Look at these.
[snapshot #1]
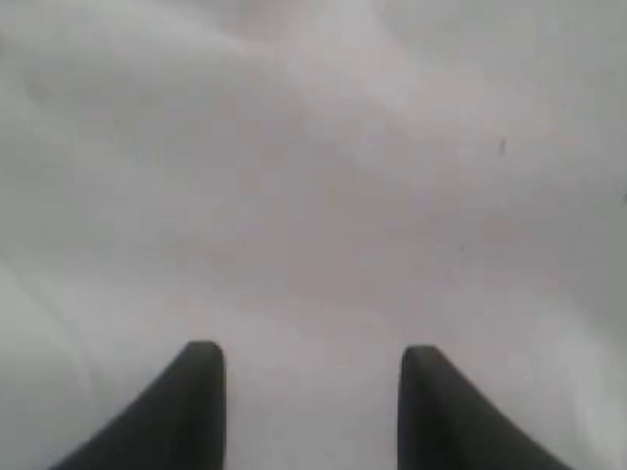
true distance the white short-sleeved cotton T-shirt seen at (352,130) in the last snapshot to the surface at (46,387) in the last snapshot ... 10.0 cm
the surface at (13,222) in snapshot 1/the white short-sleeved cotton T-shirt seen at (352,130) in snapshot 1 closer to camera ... The surface at (13,222) in snapshot 1
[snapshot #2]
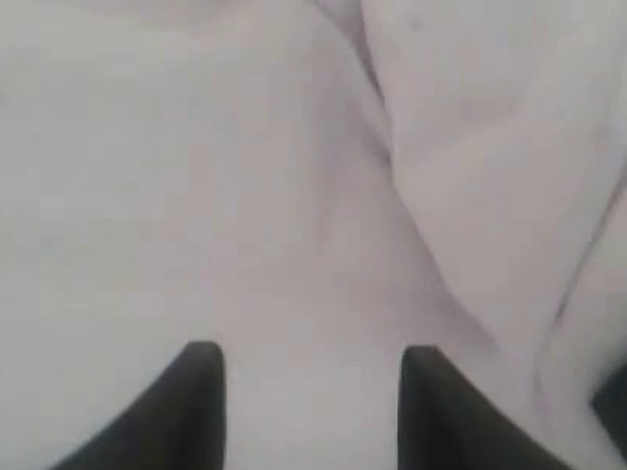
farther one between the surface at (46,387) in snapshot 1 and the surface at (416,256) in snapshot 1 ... The surface at (416,256) in snapshot 1
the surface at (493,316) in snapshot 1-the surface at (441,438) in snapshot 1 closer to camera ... The surface at (441,438) in snapshot 1
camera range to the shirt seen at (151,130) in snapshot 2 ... 19.5 cm
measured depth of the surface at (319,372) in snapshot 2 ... 20.2 cm
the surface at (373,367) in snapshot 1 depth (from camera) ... 19.7 cm
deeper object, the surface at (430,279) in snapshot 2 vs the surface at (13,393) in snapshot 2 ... The surface at (430,279) in snapshot 2
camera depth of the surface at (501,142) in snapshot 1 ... 22.9 cm
